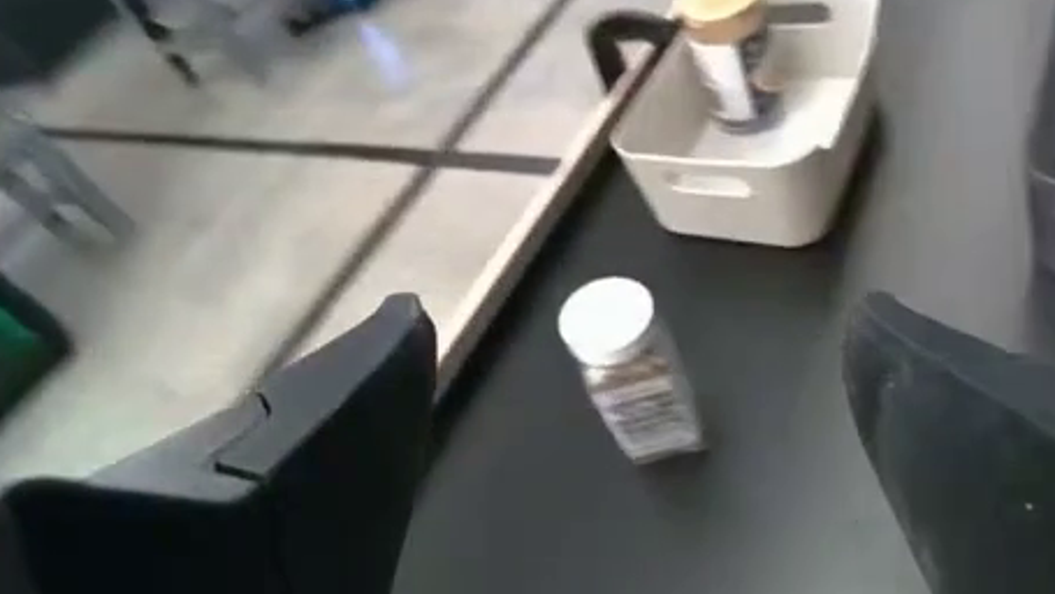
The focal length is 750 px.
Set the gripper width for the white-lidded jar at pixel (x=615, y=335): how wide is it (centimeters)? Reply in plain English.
About 5.3 centimeters.
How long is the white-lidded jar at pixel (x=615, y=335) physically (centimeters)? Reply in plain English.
It measures roughly 11.3 centimeters.
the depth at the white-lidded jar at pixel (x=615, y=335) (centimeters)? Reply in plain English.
About 40.3 centimeters from the camera.
